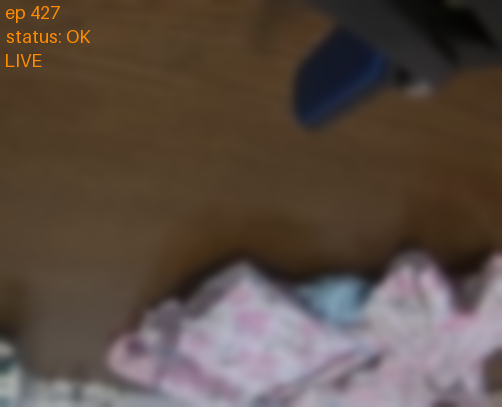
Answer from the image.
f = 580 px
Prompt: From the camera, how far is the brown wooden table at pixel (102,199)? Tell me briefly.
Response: Approximately 30.0 cm.

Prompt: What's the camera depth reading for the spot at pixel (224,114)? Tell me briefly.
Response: Roughly 24.5 cm.

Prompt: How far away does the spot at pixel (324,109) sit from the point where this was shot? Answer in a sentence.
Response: The spot at pixel (324,109) sits about 13.6 cm away.

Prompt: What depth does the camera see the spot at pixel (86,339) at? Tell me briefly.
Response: 50.4 cm, roughly.

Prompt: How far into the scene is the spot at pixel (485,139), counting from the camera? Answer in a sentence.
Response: I'd estimate 26.1 cm.

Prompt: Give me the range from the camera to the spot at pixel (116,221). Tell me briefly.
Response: Maybe 32.0 cm.

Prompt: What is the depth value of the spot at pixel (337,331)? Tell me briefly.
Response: Roughly 37.7 cm.

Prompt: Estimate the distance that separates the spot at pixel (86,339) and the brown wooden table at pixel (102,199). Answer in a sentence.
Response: I'd say 25.1 cm.

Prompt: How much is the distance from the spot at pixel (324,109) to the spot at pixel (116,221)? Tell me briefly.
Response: About 20.9 cm, straight-line.

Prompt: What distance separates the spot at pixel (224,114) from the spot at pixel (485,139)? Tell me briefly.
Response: Straight line: 12.6 cm.

